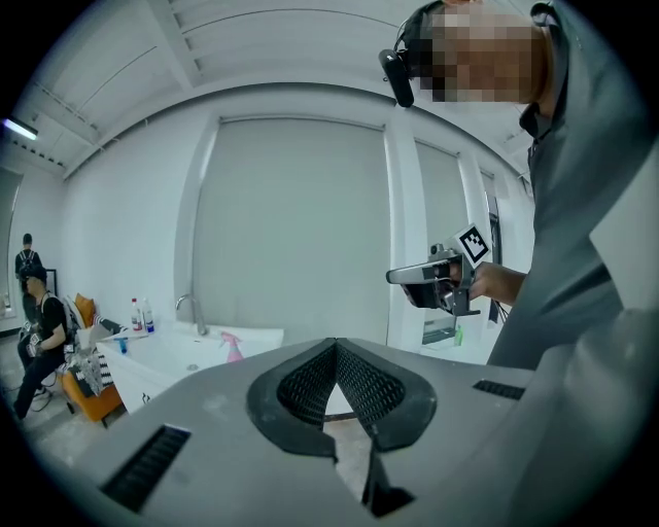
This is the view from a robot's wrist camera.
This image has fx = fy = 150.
Do you see a faucet anywhere? Write 1 for yes and 0 for no.
1

